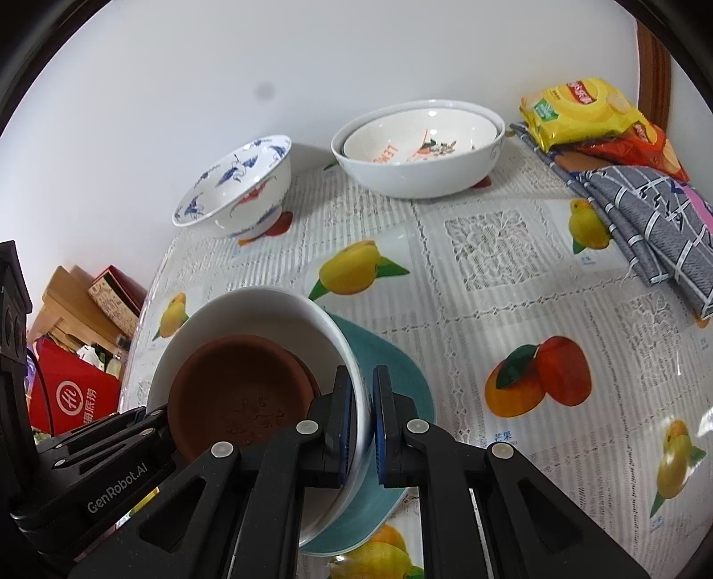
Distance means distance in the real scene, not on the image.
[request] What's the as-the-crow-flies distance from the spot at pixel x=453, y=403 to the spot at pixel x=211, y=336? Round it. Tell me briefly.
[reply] Roughly 6in in a straight line.
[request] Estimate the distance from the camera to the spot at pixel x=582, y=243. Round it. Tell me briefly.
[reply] The depth is 8in.
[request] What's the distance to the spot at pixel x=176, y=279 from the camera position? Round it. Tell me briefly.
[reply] Close to 13in.
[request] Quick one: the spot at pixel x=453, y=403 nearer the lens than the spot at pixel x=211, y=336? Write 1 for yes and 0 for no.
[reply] 0
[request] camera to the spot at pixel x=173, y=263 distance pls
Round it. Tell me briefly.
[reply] Its depth is about 15in.
